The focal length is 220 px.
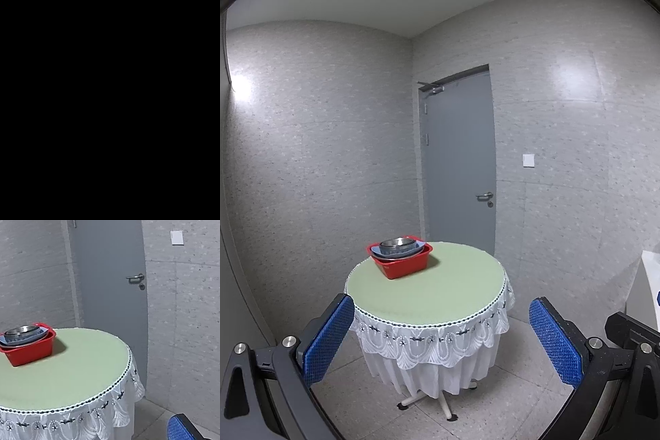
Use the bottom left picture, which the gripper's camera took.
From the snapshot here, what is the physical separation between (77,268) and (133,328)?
2.855 ft

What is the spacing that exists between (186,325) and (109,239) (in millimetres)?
889

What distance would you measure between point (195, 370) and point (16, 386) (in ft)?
3.743

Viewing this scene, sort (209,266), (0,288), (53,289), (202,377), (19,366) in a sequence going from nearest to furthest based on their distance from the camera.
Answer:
(19,366) → (209,266) → (202,377) → (0,288) → (53,289)

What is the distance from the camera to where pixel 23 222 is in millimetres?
1651

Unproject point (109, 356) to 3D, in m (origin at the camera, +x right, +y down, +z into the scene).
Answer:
(-0.002, 0.097, 0.795)

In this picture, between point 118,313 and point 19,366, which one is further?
point 118,313

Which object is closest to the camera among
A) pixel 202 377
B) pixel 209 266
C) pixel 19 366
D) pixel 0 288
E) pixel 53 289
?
pixel 19 366

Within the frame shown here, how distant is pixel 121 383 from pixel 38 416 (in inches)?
10.26

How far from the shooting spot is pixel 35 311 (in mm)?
1967

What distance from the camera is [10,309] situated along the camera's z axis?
1780 mm

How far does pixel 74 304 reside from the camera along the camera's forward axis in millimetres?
2265

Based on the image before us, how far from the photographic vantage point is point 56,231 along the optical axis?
1.901 meters

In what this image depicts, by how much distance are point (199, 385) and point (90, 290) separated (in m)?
1.311

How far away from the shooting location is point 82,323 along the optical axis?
2382 millimetres

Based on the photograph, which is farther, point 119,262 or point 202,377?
point 119,262

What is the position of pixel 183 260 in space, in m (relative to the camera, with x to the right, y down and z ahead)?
(0.447, -0.415, 1.227)

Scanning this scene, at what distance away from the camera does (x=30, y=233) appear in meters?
1.730

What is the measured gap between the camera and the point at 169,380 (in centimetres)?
158.6

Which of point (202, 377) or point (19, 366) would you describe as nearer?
point (19, 366)

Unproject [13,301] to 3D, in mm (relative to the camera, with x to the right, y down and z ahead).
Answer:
(-825, -262, 1785)

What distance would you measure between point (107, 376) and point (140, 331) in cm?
108.3

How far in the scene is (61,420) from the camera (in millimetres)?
536
